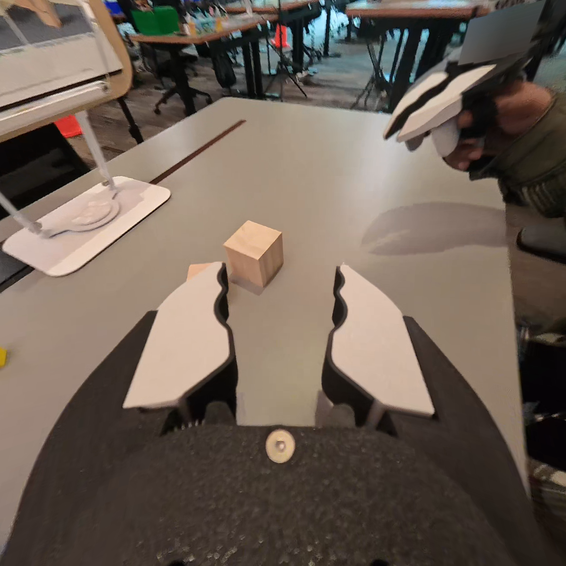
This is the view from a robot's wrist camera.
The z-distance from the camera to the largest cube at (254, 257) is 0.261 meters.
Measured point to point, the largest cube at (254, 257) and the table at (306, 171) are 0.286 meters apart.
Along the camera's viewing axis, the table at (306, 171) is 0.462 meters out.
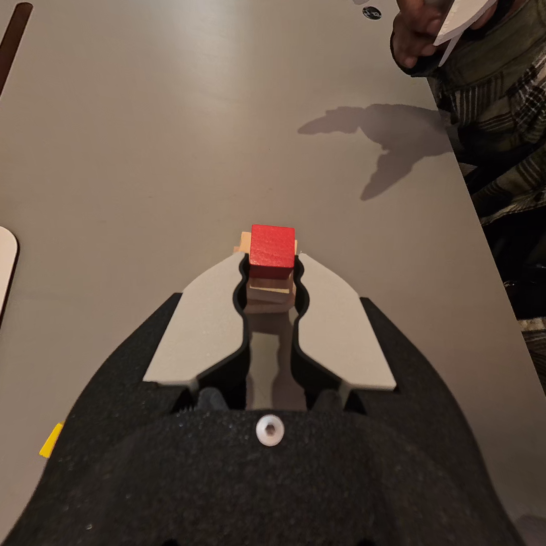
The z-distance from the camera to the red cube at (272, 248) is 0.129 meters.
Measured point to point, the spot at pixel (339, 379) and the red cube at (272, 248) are 0.080 meters apart.
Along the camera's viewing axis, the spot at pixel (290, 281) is 0.146 meters out.
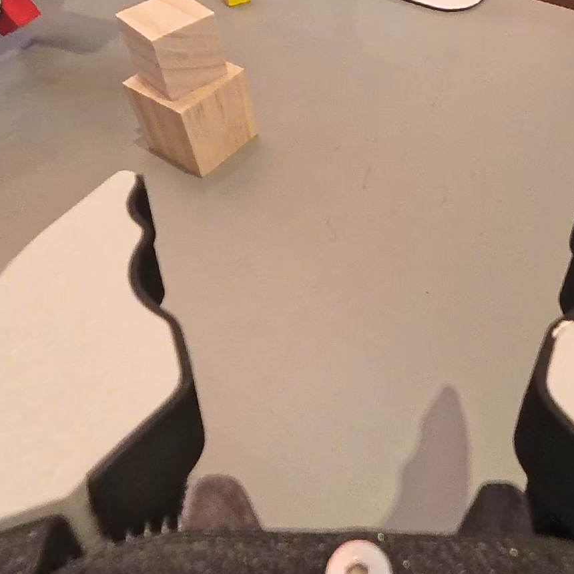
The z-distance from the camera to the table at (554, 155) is 0.307 meters.
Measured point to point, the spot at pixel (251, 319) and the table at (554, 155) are 0.209 meters apart.
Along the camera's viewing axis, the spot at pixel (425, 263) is 0.279 meters out.
